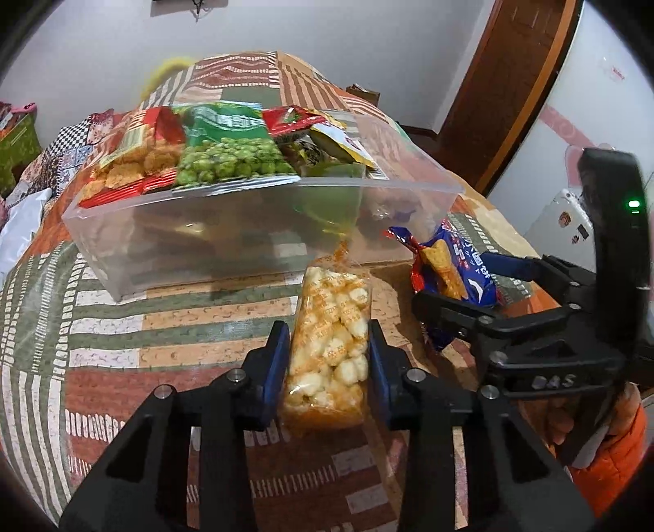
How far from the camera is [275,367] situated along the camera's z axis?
82 millimetres

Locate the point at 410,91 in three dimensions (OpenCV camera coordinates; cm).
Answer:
(64.5, -135.6, 155.9)

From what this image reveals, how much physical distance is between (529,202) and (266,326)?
4.279 feet

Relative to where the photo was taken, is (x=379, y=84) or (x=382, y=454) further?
(x=379, y=84)

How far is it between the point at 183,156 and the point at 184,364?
0.106 meters

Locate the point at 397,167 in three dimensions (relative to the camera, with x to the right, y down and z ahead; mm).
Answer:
(63, -88, 212)

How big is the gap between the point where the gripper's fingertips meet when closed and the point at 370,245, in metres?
0.071

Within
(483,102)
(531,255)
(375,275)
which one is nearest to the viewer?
(375,275)

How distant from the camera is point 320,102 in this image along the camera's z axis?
0.386 meters

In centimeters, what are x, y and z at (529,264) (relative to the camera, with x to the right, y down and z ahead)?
(15.1, 0.0, 14.4)

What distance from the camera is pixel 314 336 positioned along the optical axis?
0.312ft

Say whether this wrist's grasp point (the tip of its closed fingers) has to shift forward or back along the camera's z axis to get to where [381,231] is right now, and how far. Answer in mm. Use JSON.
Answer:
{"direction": "forward", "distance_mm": 34}

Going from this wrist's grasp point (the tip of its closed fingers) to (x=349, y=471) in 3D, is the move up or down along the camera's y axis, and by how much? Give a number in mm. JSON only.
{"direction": "down", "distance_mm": 66}

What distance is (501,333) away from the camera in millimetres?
84

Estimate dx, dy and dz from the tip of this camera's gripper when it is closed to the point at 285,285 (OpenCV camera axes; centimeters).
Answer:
(-2.8, -2.1, 3.2)

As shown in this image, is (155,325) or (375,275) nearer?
(155,325)

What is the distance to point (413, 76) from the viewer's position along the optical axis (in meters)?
1.435

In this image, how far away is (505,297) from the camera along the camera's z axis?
185 millimetres

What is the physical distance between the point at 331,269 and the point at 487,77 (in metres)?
2.220

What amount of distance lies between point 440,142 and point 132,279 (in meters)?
2.412

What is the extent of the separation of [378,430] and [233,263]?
12.8cm

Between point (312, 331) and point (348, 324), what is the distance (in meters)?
0.015

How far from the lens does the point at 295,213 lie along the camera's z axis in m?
0.132

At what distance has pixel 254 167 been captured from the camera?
102 millimetres

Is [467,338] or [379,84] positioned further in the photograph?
[379,84]

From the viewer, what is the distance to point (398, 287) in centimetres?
17.5

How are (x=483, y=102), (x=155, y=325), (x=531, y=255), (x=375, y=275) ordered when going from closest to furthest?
1. (x=155, y=325)
2. (x=375, y=275)
3. (x=531, y=255)
4. (x=483, y=102)
